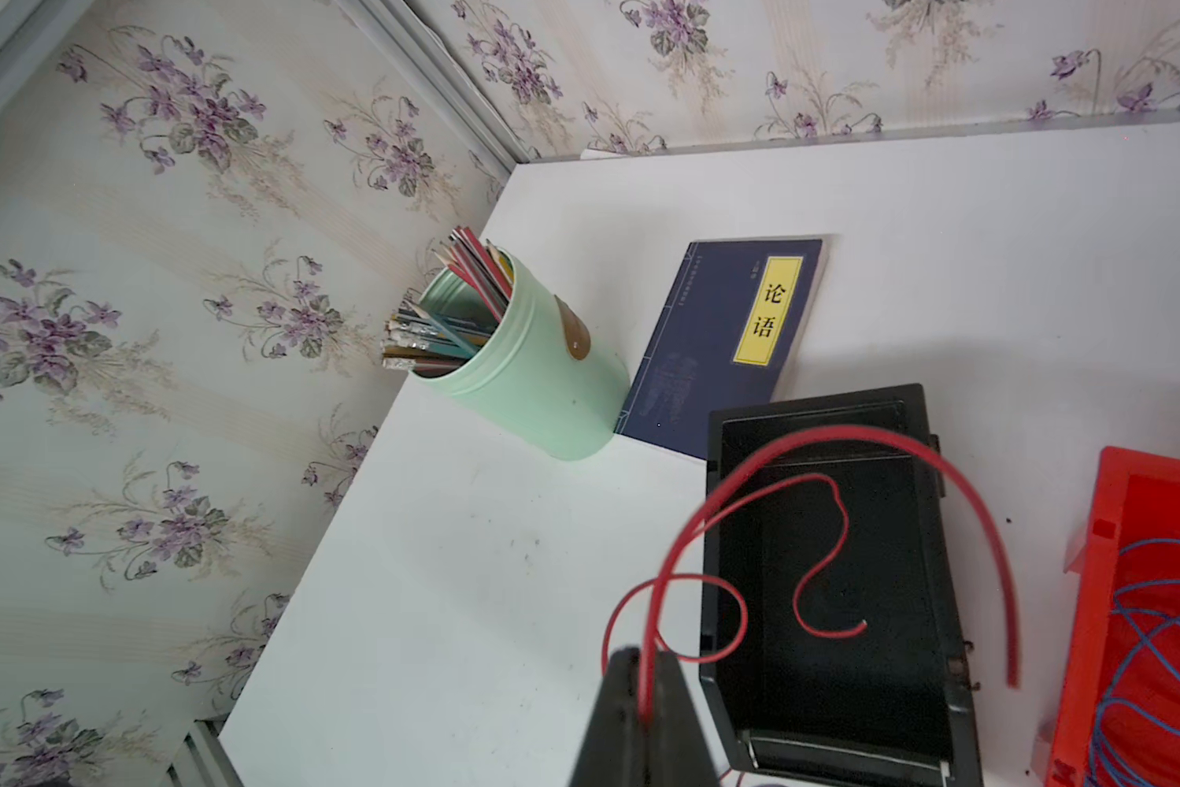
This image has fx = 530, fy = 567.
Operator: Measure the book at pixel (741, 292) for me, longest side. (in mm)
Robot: 184 millimetres.
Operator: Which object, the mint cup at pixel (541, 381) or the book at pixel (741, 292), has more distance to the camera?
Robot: The book.
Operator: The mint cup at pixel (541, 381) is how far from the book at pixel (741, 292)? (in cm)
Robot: 18.0 centimetres.
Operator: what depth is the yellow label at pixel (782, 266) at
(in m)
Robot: 0.429 metres.
